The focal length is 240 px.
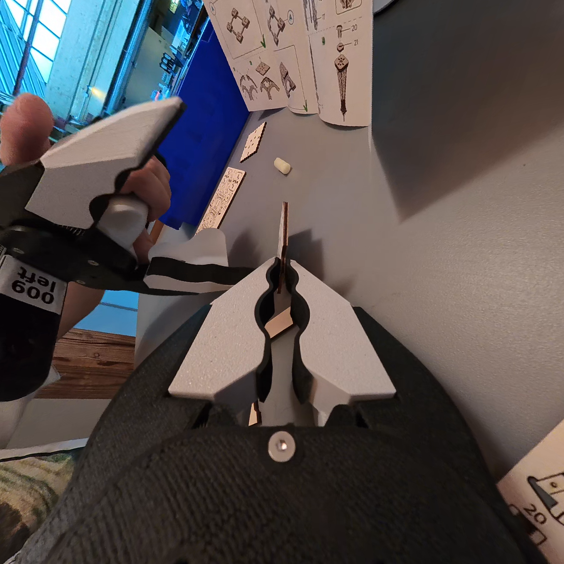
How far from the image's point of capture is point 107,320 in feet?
12.27

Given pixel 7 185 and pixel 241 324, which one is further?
pixel 7 185

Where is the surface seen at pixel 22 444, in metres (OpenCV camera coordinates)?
(-2.379, 1.493, 2.169)

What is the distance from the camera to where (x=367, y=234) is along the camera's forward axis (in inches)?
5.51

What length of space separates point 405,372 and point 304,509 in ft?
0.15

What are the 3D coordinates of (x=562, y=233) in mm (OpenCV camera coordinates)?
(94, -16, 80)

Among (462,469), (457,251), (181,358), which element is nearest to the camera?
(462,469)

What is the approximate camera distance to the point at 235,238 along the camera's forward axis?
0.29 metres

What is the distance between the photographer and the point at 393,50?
0.17 meters

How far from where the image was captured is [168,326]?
1.245 feet

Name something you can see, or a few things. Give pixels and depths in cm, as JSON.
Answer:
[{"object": "small pale peg", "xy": [282, 165], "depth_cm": 23.3}, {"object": "thin wooden plate", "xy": [283, 226], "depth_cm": 14.6}, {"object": "folded instruction sheet", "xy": [305, 55], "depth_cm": 19.9}, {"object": "grey tabletop", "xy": [442, 274], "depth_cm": 10.3}]

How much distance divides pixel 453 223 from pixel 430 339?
0.05 m

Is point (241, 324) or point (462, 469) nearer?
point (462, 469)

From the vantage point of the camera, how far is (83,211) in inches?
4.69

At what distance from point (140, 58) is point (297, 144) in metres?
7.02

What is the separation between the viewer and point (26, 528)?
0.843ft

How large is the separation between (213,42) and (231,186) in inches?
7.83

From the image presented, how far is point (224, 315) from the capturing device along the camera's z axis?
90 mm
